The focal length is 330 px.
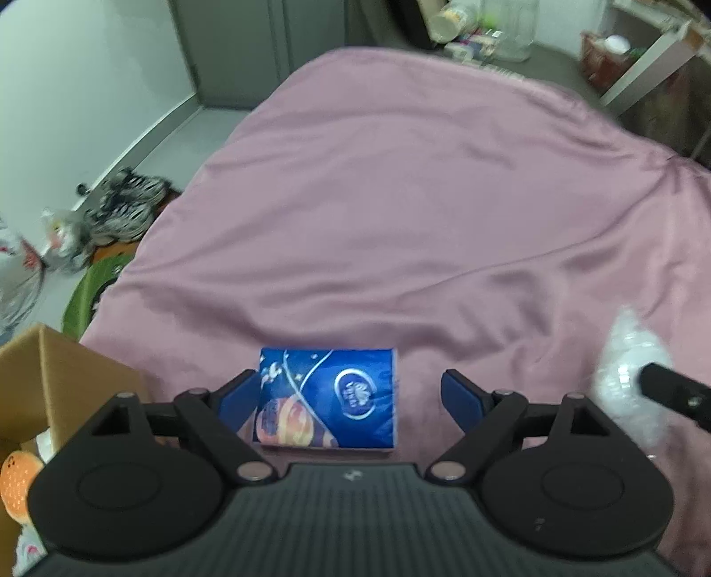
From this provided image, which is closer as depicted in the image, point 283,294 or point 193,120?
point 283,294

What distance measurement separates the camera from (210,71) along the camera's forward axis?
1.029 m

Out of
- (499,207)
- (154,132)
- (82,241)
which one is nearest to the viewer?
(499,207)

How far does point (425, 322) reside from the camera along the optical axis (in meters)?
0.186

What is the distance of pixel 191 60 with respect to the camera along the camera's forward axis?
98.9cm

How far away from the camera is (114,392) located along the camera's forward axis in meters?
0.122

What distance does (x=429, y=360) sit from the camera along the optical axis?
18.2 cm

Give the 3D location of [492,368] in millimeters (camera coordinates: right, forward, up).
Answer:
(82, 178, -42)

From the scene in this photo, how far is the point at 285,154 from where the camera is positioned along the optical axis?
0.853 feet

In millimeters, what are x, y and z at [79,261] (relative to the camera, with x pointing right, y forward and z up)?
(-841, 760, 109)

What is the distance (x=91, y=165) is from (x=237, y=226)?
1.099 meters

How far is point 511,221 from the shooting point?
0.222 meters

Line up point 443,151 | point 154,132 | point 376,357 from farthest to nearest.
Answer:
point 154,132 > point 443,151 > point 376,357

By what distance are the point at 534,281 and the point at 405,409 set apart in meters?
0.117

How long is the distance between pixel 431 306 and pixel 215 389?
0.447 feet

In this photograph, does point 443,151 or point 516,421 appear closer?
point 516,421

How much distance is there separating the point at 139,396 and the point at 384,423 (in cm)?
12.8

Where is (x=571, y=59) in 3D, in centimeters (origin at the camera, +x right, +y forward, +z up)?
(53.0, 50.9, 57.3)

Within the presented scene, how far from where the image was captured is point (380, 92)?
0.298m

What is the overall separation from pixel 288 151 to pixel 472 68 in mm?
274

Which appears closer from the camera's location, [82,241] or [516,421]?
[516,421]

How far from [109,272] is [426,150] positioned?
0.929 metres

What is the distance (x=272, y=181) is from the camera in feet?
0.811
